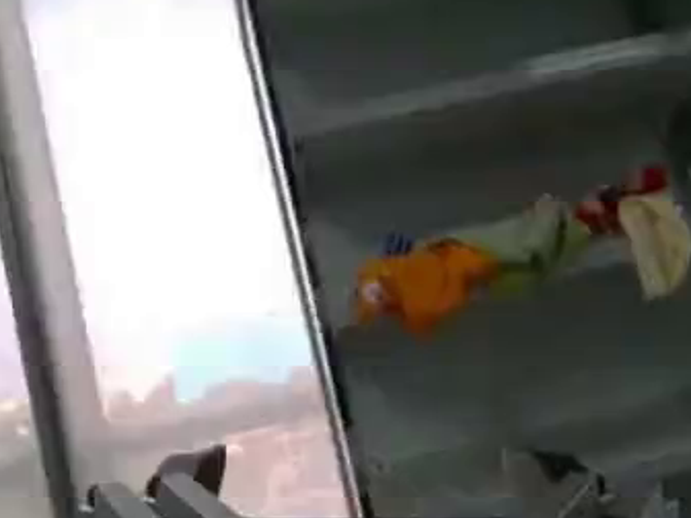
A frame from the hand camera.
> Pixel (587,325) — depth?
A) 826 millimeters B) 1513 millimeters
B
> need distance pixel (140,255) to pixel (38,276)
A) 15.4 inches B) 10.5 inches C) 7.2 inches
B
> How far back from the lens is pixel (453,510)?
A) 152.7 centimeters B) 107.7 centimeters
B
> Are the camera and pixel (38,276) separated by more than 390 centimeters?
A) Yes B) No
B
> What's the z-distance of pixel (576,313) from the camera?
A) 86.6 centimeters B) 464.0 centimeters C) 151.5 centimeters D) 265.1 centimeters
C
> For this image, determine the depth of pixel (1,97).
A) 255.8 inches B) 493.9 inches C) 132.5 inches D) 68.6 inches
D
